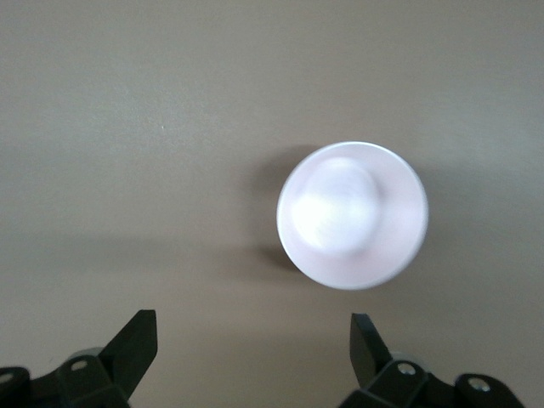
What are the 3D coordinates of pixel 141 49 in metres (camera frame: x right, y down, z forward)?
(-0.115, -0.136, 0.282)

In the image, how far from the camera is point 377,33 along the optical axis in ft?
0.935

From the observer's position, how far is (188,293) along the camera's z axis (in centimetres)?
31.5

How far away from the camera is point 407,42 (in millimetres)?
287

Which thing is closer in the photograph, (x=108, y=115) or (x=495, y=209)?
(x=108, y=115)

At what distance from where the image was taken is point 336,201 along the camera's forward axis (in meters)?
0.300

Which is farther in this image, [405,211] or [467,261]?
[467,261]

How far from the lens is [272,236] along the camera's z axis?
1.015ft

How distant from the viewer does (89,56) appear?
0.282 metres

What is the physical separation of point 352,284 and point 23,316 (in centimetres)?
31.1

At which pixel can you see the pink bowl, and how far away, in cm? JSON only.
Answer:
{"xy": [354, 216], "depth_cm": 30.3}

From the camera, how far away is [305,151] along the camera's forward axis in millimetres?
300

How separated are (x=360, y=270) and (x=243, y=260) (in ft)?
0.353

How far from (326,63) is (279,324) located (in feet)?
0.809

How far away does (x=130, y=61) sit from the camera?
283 millimetres

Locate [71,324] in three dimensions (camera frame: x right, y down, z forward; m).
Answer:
(-0.196, 0.113, 0.316)

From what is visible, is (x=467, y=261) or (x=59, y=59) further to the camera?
(x=467, y=261)

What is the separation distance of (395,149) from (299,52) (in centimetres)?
12.2
